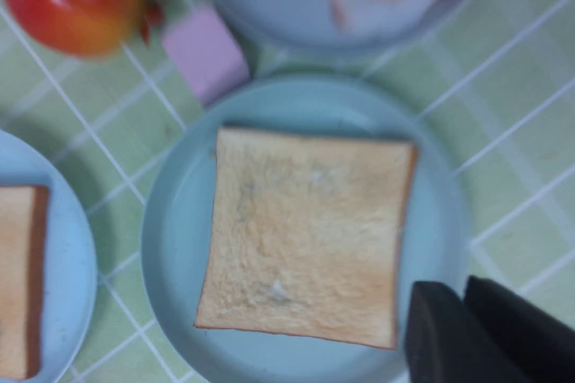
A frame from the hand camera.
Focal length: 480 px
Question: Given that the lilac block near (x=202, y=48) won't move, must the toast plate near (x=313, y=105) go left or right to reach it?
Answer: left

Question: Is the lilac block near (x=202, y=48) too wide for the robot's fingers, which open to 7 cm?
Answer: no

